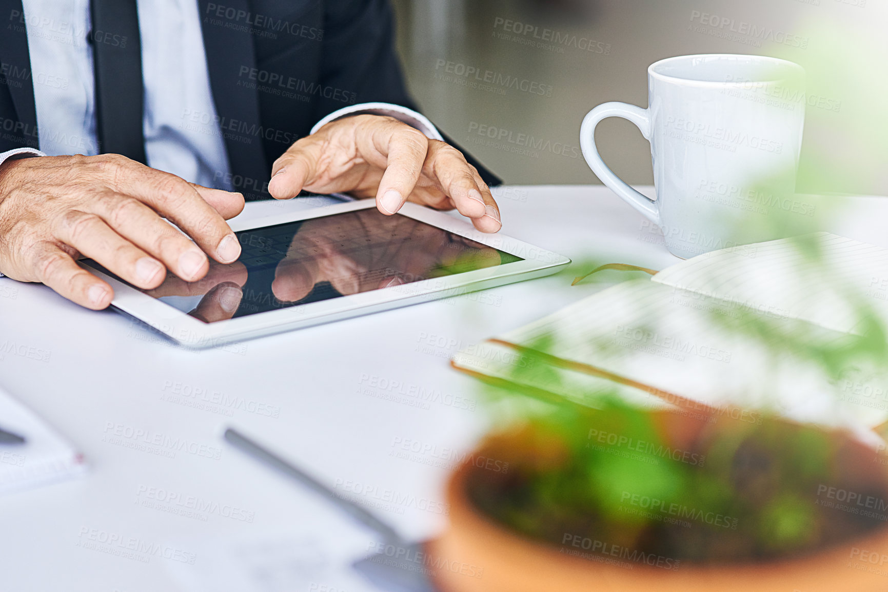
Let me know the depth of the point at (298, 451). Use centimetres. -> 46.6 cm.
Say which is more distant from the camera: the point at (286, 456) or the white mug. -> The white mug.
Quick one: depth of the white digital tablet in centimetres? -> 60.6 cm.
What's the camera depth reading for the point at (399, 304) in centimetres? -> 58.1 cm.
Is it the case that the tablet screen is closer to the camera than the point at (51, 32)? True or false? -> True.
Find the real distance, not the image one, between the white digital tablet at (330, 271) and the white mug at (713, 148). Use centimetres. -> 20.4 cm.
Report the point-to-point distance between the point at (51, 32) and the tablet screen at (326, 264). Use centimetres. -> 37.6 cm.
